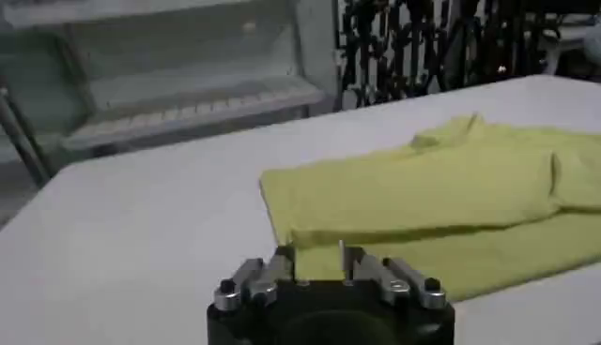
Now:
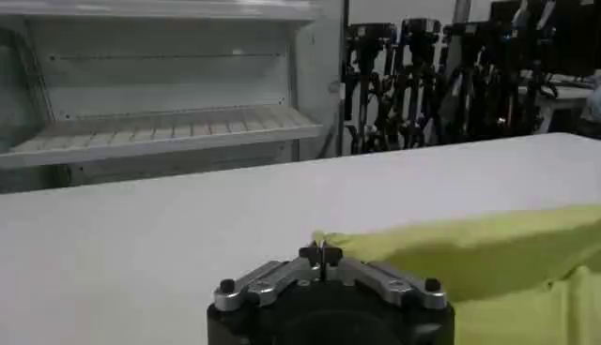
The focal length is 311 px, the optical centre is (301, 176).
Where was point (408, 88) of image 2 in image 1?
[408, 47]
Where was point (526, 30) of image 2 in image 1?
out of view
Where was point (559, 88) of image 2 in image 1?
[569, 28]
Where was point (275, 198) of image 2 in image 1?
[277, 147]
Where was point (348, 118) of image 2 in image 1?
[353, 81]
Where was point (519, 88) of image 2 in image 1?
[525, 34]
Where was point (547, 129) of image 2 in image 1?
[554, 73]
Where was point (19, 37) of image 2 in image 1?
[62, 40]
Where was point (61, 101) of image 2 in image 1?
[101, 92]
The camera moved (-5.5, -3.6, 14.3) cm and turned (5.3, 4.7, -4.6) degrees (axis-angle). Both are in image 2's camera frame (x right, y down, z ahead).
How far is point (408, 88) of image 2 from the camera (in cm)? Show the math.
Match in image 1: (408, 47)
Lens distortion: small
Corrected for the turn = (408, 47) rotated by (-5.3, -4.7, 4.6) degrees = (386, 90)
Disparity in x = 386 - 408 = -22 px
Pixels from centre = 386 - 301 = 85 px
Depth = (focal length * move right - pixels from centre * move ahead) / disparity = (311 * (-5.5) - 85 * 14.3) / (-22) = (-1710.5 - 1215.5) / (-22) = -2926 / (-22) = 133.0 cm
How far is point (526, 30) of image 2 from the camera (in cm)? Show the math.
Match in image 1: out of view, so can't triangulate
Depth: about 137.8 cm
